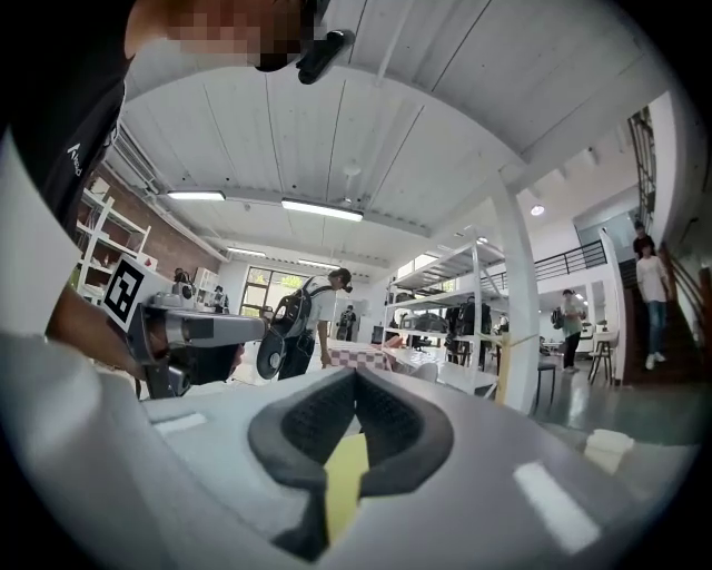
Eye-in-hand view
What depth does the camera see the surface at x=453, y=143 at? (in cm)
138.5 cm.
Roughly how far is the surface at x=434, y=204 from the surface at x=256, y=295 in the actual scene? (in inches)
226.4 in.
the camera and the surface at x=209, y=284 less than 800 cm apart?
Yes.
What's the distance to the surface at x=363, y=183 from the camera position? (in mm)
2232 mm.
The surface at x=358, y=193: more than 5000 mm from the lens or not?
No.
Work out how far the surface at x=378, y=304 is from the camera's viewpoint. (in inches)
247.8 in.
